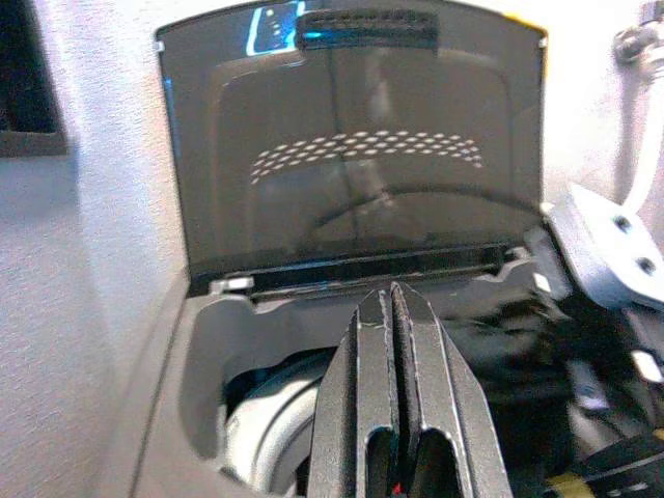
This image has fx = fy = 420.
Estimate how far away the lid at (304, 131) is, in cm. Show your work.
Real span ≈ 42.6 cm
Endpoints: (173, 146), (540, 106)
Apparent span = sqrt((540 - 173)^2 + (146 - 106)^2) = 369 px
Distance from the camera = focal length * real span / apparent span = 420 * 42.6 / 369 = 48.5 cm
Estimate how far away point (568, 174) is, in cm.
72.4
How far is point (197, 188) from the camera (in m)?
0.440
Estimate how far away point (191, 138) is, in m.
0.428
